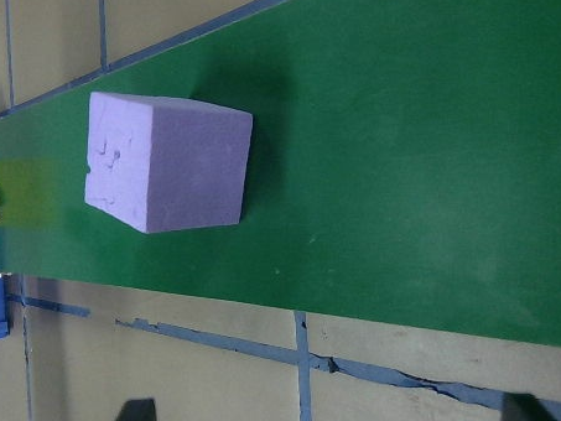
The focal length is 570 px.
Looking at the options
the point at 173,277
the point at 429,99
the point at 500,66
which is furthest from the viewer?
the point at 173,277

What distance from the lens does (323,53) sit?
25.8 cm

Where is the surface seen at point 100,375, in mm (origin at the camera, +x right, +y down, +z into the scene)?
(-183, 168, 587)

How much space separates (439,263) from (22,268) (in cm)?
43.0

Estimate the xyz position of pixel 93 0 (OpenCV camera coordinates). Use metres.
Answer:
(-0.182, -0.205, 0.557)

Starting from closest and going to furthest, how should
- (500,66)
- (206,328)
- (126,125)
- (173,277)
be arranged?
1. (500,66)
2. (126,125)
3. (173,277)
4. (206,328)

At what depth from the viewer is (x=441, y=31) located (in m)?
0.216

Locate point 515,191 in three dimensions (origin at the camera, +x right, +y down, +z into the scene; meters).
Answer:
(0.082, -0.007, 0.199)

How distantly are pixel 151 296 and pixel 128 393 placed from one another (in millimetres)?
108

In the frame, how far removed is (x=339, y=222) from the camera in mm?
255

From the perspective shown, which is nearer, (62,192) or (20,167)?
(62,192)

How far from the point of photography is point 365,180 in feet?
0.802

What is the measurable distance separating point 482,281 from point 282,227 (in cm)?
10.5

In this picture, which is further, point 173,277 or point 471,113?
point 173,277

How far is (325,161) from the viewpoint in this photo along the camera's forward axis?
0.856 feet

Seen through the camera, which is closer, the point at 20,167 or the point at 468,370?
the point at 468,370

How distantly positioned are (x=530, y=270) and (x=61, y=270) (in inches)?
14.98

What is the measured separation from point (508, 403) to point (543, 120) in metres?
0.098

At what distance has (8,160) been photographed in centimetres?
54.6

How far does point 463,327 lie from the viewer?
0.702 feet

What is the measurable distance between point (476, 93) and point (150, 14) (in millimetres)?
355

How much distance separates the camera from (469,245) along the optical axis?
211mm

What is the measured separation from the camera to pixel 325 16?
25.6cm
